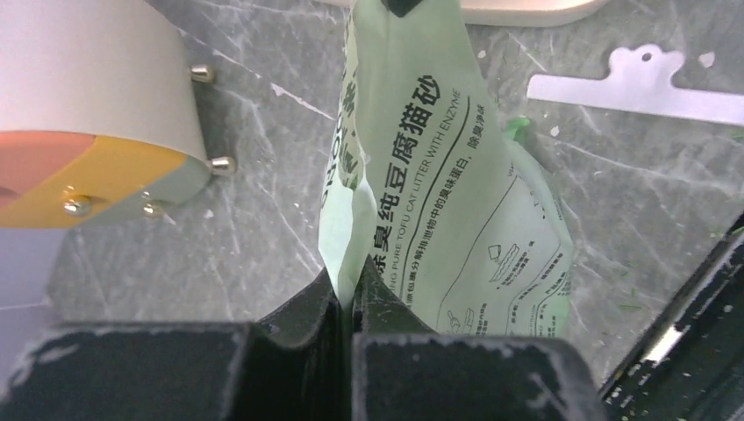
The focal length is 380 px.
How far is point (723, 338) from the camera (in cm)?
25.8
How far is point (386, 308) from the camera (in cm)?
8.8
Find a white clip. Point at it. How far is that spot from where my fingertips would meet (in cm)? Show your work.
Where the fingertips would meet: at (355, 257), depth: about 14.9 cm
White clip: at (636, 89), depth: about 28.4 cm
Forward = object depth - fingertip depth = 28.4 - 14.9 = 13.5 cm
Right of the fingertips: about 20.7 cm
Down from the fingertips: about -11.1 cm
Straight-line distance = sqrt(forward^2 + right^2 + down^2) = sqrt(13.5^2 + 20.7^2 + (-11.1)^2) = 27.1 cm
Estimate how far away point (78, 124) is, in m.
0.282
